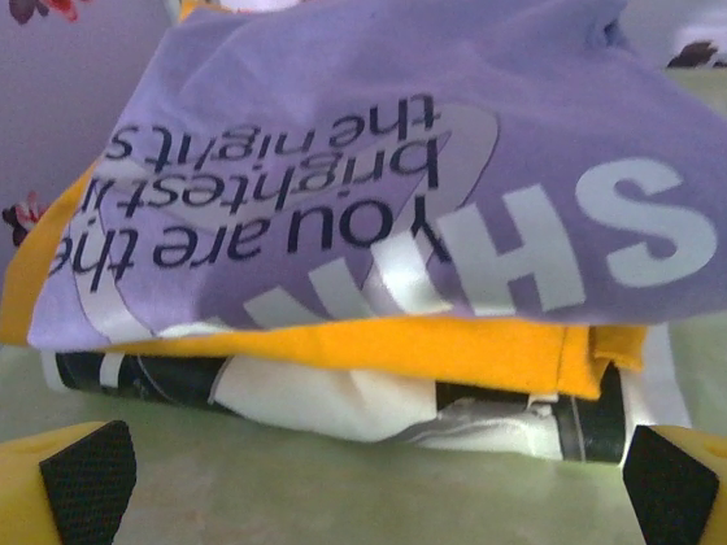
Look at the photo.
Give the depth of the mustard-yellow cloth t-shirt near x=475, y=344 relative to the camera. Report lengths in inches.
5.9 in
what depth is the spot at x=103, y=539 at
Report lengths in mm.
91 mm
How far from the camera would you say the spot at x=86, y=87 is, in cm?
35.2 cm
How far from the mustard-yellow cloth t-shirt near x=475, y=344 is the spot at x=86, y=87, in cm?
33.9 cm
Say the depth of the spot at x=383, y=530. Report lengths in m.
0.167 m
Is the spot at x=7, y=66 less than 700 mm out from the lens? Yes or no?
yes
